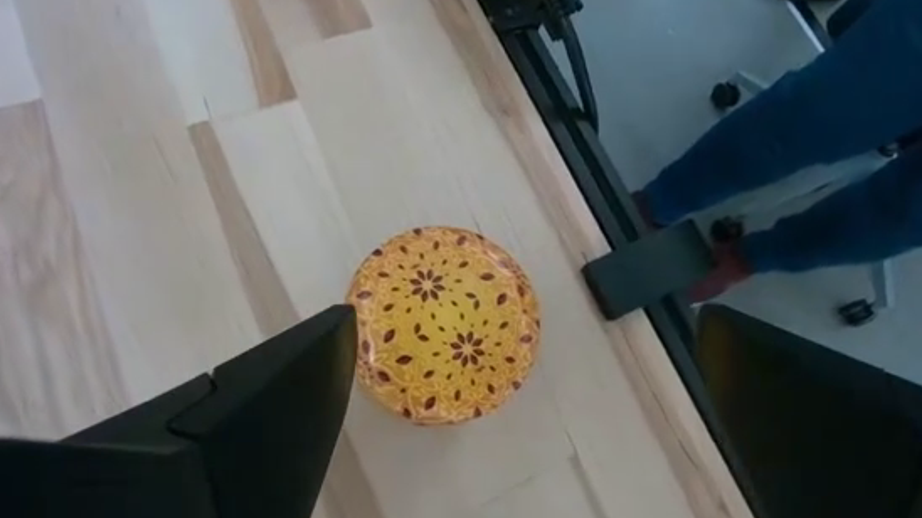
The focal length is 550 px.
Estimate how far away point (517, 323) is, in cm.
17.4
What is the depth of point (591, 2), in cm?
137.0
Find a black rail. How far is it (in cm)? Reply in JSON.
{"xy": [614, 219], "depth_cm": 24.6}
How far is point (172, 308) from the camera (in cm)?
18.9
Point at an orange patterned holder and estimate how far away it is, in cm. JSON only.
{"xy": [443, 323], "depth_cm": 16.7}
